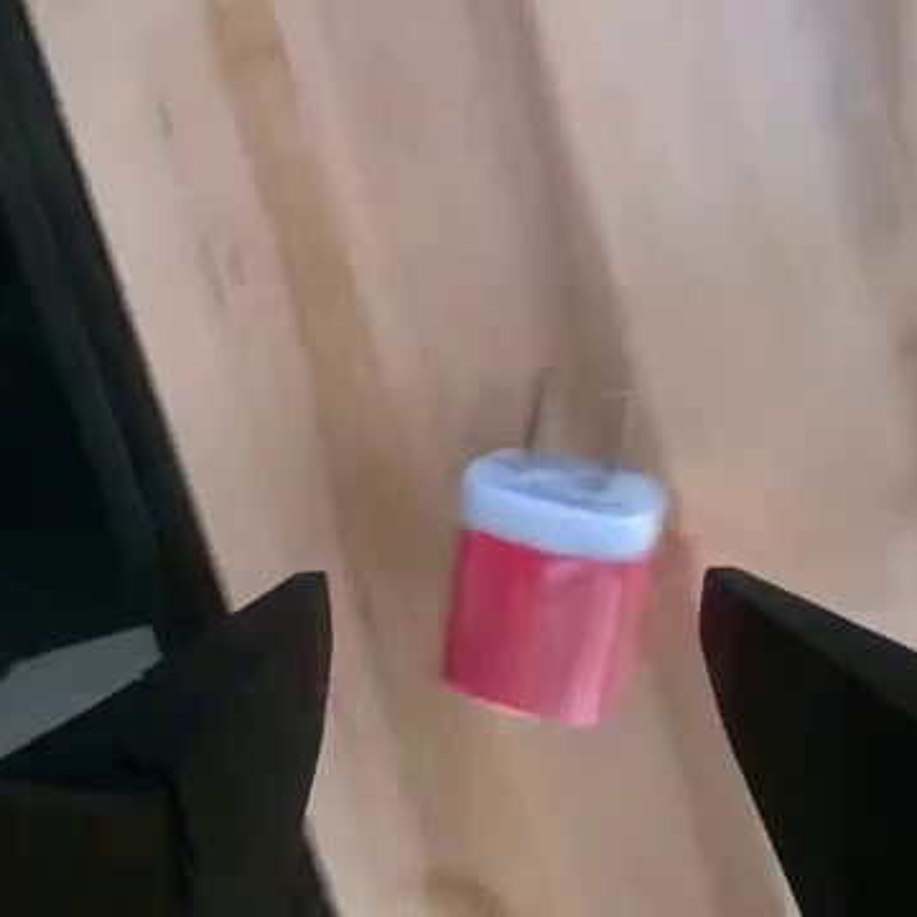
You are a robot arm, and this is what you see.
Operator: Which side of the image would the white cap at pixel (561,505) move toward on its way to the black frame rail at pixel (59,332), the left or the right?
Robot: left
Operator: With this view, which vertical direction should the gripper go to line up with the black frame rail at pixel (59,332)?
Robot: up
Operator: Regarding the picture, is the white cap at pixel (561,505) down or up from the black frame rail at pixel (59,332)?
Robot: down
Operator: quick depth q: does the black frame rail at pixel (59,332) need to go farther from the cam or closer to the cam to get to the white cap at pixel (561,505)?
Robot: closer
